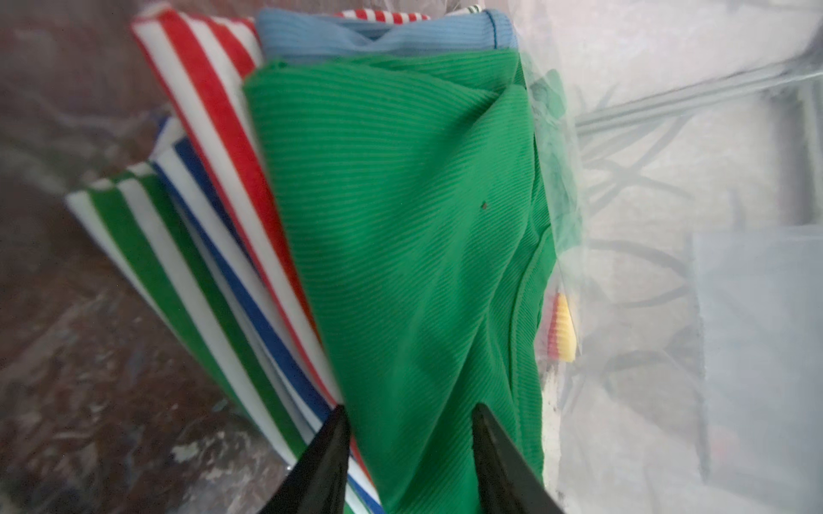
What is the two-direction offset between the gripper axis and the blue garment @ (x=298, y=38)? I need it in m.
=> 0.027 m left, 0.100 m up
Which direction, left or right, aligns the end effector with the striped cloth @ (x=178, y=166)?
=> left
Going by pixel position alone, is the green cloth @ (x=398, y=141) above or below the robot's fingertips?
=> above
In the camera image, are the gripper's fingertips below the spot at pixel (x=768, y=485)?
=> no
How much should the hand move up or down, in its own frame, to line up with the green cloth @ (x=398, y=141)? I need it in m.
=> 0.078 m up
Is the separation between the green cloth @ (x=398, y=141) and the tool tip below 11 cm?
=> yes
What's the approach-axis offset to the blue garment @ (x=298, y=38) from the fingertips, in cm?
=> around 2.2 cm
